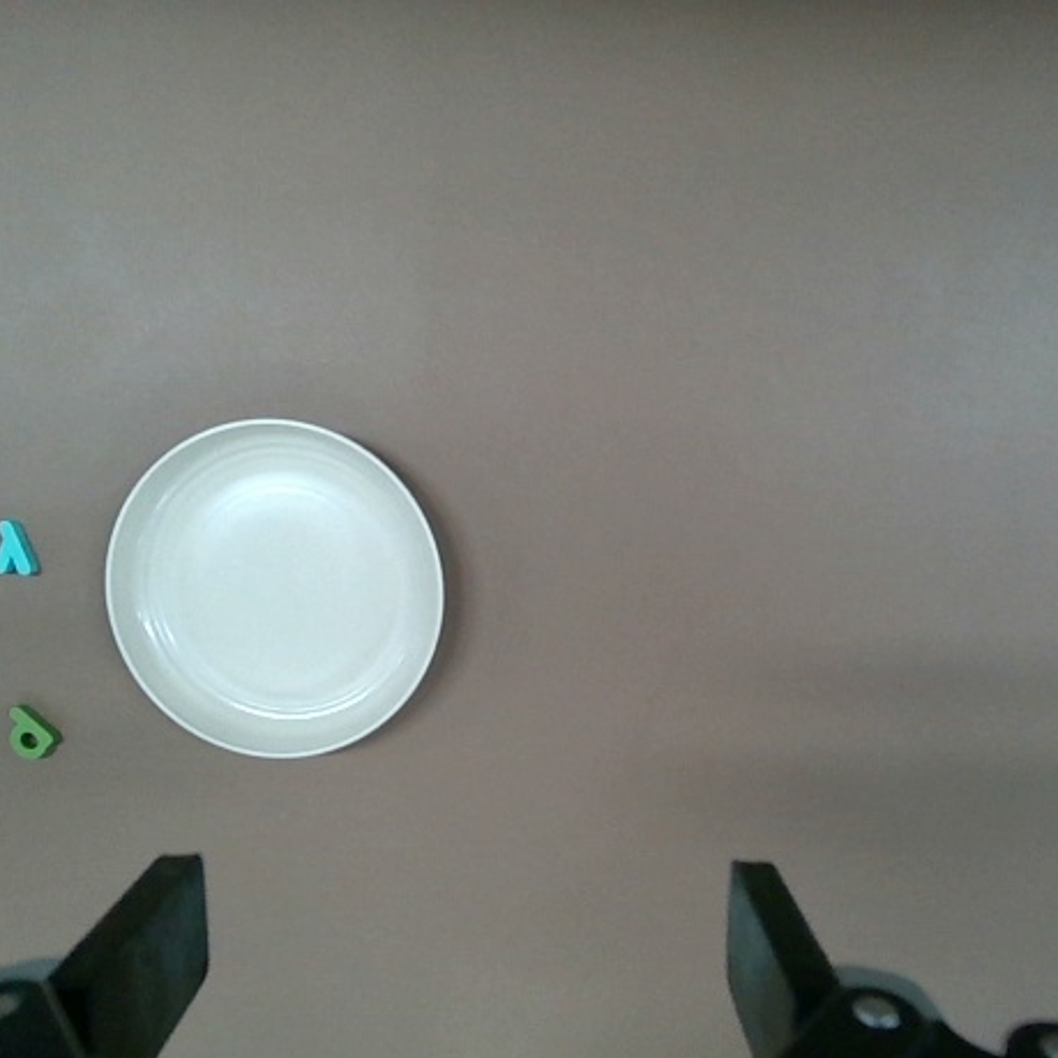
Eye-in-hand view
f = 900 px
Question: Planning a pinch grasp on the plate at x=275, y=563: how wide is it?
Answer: About 198 mm

